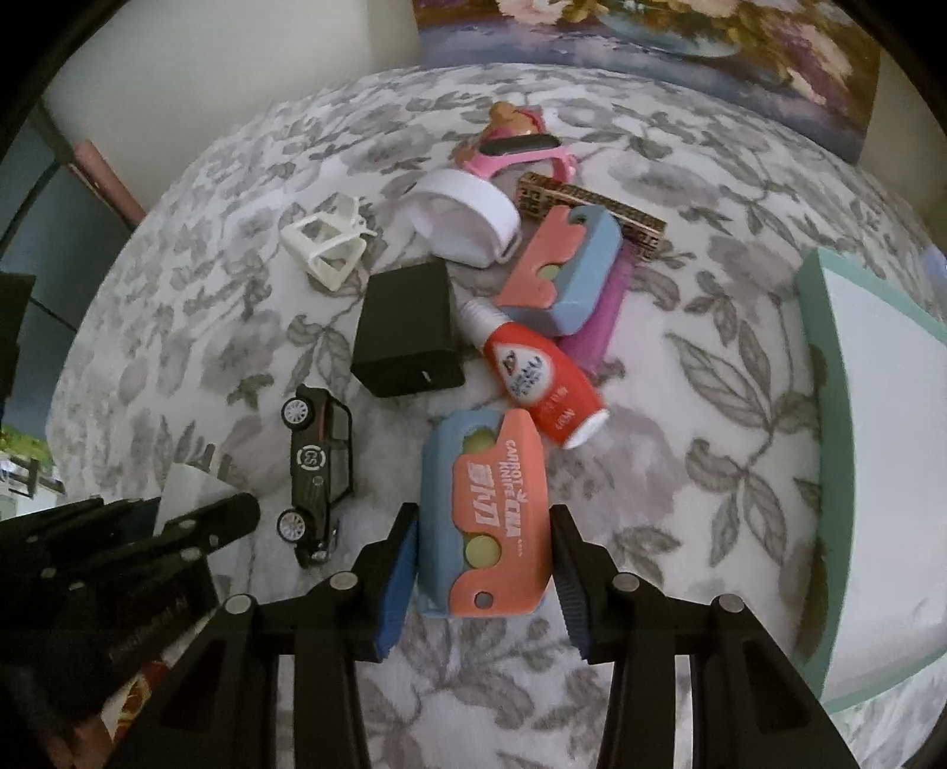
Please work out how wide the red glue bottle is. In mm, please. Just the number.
25
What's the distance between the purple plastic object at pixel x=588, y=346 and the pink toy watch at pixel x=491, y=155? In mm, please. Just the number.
103
